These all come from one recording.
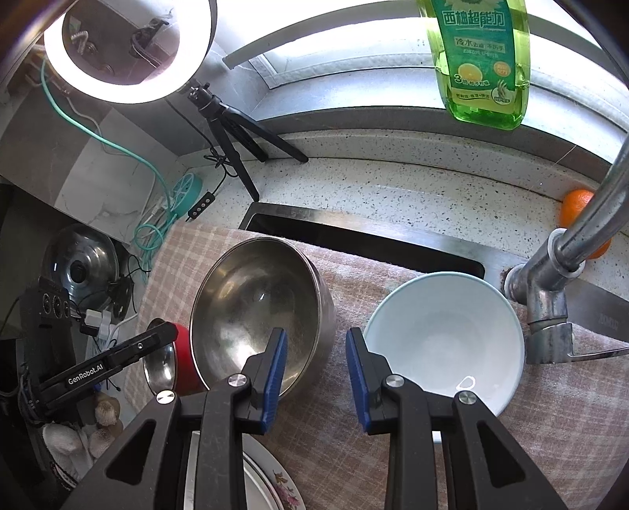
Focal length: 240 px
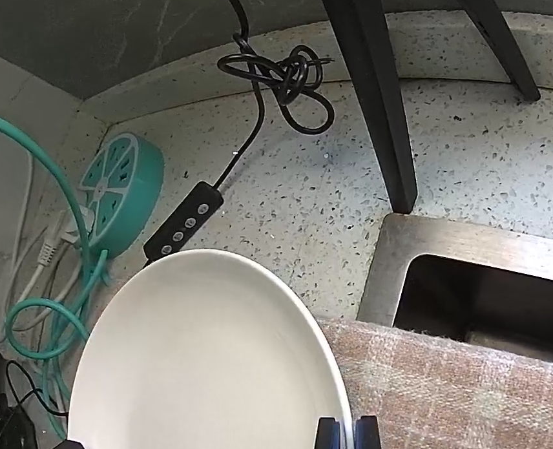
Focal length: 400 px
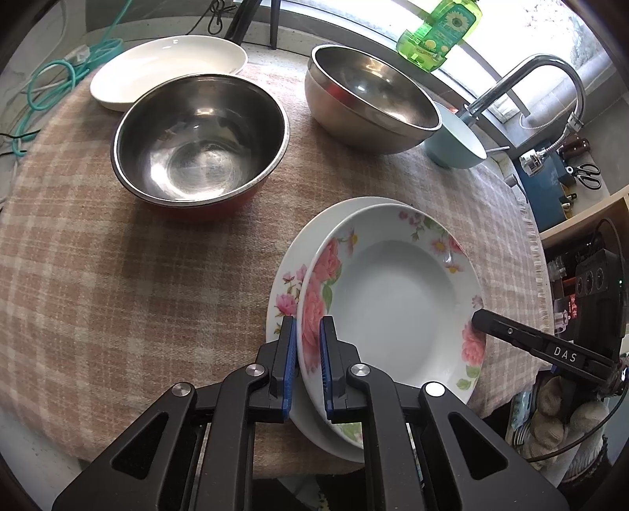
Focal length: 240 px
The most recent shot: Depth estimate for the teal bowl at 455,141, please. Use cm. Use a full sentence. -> The photo places the teal bowl at 455,141 at a depth of 22.6 centimeters.
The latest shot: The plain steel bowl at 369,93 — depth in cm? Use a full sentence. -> The distance from the camera to the plain steel bowl at 369,93 is 22.5 centimeters.
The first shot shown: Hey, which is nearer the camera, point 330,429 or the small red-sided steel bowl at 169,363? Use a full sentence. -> Checking point 330,429 against the small red-sided steel bowl at 169,363, the one with less depth is point 330,429.
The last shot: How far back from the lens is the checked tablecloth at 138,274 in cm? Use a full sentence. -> From where the picture was taken, the checked tablecloth at 138,274 is about 13.1 centimeters away.
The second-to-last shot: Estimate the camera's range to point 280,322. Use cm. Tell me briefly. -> In camera coordinates, point 280,322 has a depth of 15.5 centimeters.
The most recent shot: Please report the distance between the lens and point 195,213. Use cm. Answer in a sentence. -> The distance between the camera and point 195,213 comes out to 11.6 centimeters.
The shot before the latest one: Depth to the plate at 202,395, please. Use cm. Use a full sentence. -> The plate at 202,395 appears at a camera distance of 17.4 centimeters.
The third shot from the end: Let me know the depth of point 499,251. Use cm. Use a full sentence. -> Seen from the camera, point 499,251 lies at a depth of 19.9 centimeters.
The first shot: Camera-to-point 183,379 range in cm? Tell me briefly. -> The photo places point 183,379 at a depth of 23.6 centimeters.
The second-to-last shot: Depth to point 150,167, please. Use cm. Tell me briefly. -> The camera depth at point 150,167 is 33.7 centimeters.
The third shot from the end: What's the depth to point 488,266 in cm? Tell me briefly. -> Looking through the camera, point 488,266 is about 20.1 centimeters away.
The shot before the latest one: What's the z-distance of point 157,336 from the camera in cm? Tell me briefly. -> Point 157,336 lies at roughly 19.5 centimeters from the camera.
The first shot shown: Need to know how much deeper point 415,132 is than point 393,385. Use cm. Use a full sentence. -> Measured from the camera, point 415,132 sits behind point 393,385 by 16.1 centimeters.
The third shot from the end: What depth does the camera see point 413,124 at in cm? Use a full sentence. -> From where the picture was taken, point 413,124 is about 22.7 centimeters away.
